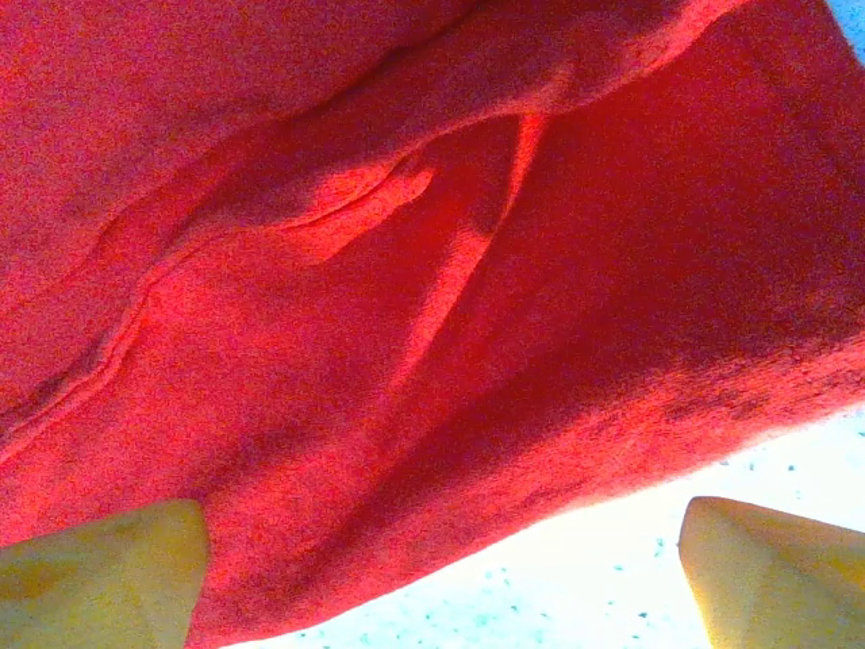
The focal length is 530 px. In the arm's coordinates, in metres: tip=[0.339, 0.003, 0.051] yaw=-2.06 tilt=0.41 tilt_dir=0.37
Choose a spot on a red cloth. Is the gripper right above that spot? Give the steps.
Red cloth: pixel (385, 280)
Going straight down, the gripper lands at: (480, 461)
Offset right in the image: about -0.026 m
Offset up in the image: about 0.039 m
Image right, in the arm's axes = (cos(yaw), sin(yaw)) = (cos(-2.06), sin(-2.06)) = (-0.470, -0.883)
Image up, in the arm's axes = (-sin(yaw), cos(yaw)) = (0.883, -0.470)
Move = offset right * image right + offset up * image up = -0.026 * (-0.470, -0.883) + 0.039 * (0.883, -0.470) = (0.047, 0.005) m
Goal = tip + move = (0.339, 0.003) + (0.047, 0.005) = (0.386, 0.008) m
Distance to move = sqrt(0.047^2 + 0.005^2) = 0.047 m
Lined up (within 0.02 m)? 0.047 >= 0.02, so no
